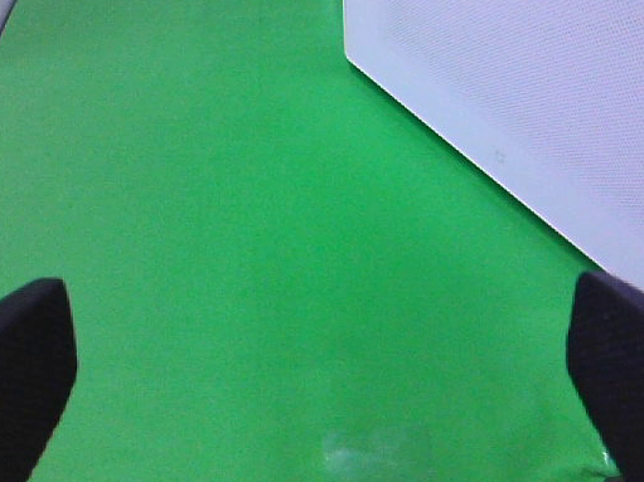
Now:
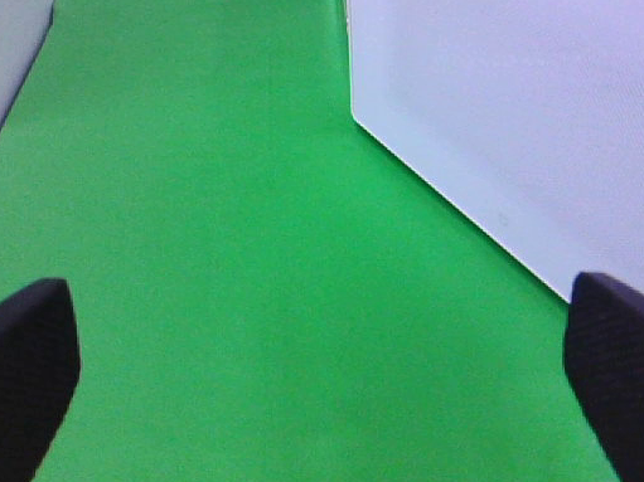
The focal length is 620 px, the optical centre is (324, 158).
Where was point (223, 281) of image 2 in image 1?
[214, 221]
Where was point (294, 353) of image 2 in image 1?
[286, 290]
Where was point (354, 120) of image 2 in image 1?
[347, 58]
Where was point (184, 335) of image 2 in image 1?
[175, 275]
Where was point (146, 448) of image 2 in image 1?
[139, 384]
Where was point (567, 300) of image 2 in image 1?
[563, 234]
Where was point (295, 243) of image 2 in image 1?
[287, 183]
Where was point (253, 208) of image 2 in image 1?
[244, 149]
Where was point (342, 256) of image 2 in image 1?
[334, 195]
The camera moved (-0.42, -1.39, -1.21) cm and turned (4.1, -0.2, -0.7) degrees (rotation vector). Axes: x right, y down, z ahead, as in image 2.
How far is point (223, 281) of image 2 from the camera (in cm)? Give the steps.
In image 1: (214, 221)
Lens distortion: small
Corrected for the turn = (214, 221) rotated by (-4.1, 0.2, 0.7) degrees = (214, 265)
Parallax in y = 265 − 281 = -16 px
Pixels from centre = 265 − 158 = 107 px
Depth = (focal length × move down − pixels from centre × move ahead) / parallax = (620 × (-1.39) − 107 × (-1.21)) / (-16) = (-861.8 − (-129.47)) / (-16) = -732.33 / (-16) = 45.8 cm
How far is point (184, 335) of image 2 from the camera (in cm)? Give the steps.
In image 1: (175, 275)
Lens distortion: small
Corrected for the turn = (175, 275) rotated by (-4.1, 0.2, 0.7) degrees = (173, 320)
Parallax in y = 320 − 335 = -15 px
Pixels from centre = 320 − 158 = 162 px
Depth = (focal length × move down − pixels from centre × move ahead) / parallax = (620 × (-1.39) − 162 × (-1.21)) / (-15) = (-861.8 − (-196.02)) / (-15) = -665.78 / (-15) = 44.4 cm
